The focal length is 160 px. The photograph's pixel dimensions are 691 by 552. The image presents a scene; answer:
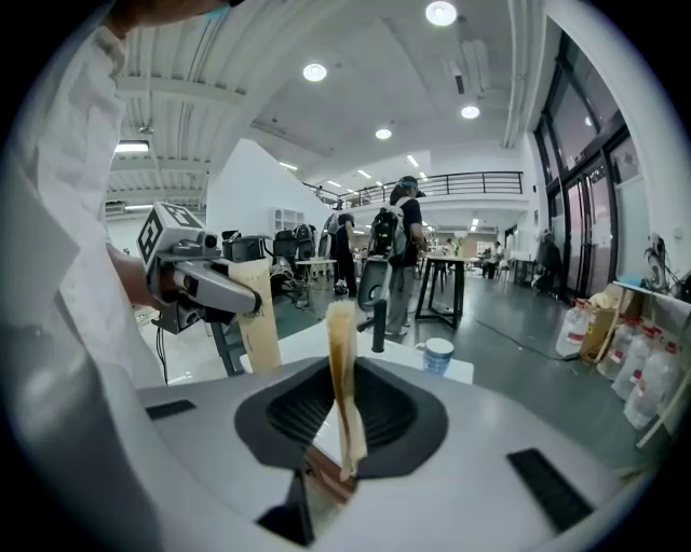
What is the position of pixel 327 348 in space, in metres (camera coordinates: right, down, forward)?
(-0.076, 0.259, 0.552)

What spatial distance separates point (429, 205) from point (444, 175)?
129.0 cm

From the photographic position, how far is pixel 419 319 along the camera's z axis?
6.057 feet

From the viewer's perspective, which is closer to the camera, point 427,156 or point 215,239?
point 215,239

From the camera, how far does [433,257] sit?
5.238ft

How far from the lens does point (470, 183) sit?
4452mm

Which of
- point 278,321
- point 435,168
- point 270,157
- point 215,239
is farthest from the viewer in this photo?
point 435,168

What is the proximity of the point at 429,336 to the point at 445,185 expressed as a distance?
6162 millimetres

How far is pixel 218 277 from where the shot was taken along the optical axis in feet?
0.47

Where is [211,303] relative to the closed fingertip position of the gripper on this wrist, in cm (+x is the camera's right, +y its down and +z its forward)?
(-13.1, -2.6, 2.7)

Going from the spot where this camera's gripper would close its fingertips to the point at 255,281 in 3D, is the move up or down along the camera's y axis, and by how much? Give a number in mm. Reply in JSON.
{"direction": "up", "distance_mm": 48}

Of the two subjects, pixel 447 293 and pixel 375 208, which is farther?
pixel 375 208

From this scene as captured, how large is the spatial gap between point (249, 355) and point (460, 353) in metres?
1.56

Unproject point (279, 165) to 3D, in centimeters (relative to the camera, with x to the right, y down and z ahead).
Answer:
(-188.3, -301.3, 369.2)

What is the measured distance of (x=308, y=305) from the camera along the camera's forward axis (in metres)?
2.33

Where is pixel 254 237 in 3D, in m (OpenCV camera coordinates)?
(-1.550, -0.642, 2.410)

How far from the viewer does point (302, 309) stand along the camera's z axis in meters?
2.20

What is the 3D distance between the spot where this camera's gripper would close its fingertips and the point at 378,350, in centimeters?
44.9

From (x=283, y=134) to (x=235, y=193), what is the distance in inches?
200.01

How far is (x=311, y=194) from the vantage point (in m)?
4.74

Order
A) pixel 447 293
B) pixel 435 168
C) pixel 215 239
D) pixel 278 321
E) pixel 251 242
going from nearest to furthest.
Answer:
1. pixel 215 239
2. pixel 278 321
3. pixel 251 242
4. pixel 447 293
5. pixel 435 168

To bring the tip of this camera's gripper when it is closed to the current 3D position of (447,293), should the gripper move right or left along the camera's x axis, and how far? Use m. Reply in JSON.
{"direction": "right", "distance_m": 1.940}

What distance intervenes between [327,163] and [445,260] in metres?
8.52

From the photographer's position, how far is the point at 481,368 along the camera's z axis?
934mm

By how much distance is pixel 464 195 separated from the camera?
14.978 feet

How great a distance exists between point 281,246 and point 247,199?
1.65 meters

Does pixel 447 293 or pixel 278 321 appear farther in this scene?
pixel 447 293
